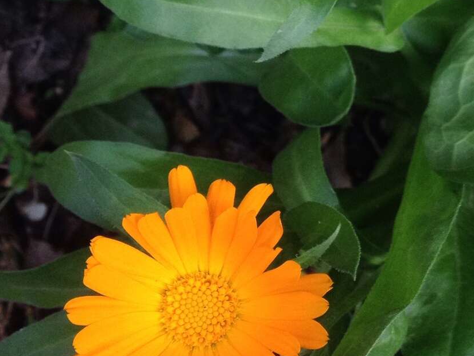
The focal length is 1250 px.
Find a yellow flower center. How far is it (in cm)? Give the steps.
Pixel: (198, 309)
Endpoints: (161, 319), (236, 298)
Size in the image = √((236 - 161)² + (319 - 298)²) = 78 px
True size ≈ 1.6 cm
Depth = focal length × true size / size in the image = 1250 × 1.6 / 78 = 25.6 cm
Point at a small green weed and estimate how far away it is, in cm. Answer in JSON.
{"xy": [12, 152], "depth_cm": 36.6}
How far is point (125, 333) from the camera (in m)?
0.259
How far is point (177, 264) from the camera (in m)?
0.263
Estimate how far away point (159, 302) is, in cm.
26.5
